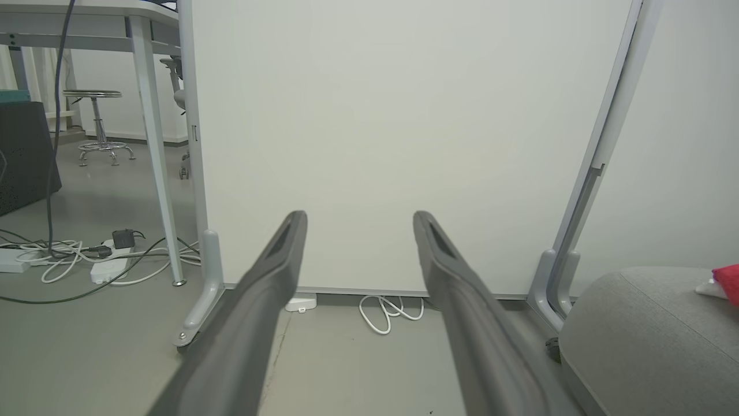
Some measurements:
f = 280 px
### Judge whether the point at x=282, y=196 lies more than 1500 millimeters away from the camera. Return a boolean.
false

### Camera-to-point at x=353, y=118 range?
Around 661 millimeters.

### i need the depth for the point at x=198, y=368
The camera is 53 millimeters from the point at x=198, y=368.

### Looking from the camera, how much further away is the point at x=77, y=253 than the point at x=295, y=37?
The point at x=77, y=253 sits 300 millimeters further back.

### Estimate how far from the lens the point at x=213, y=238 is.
I'd say 742 millimeters.

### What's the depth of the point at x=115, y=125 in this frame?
Looks like 2891 millimeters.

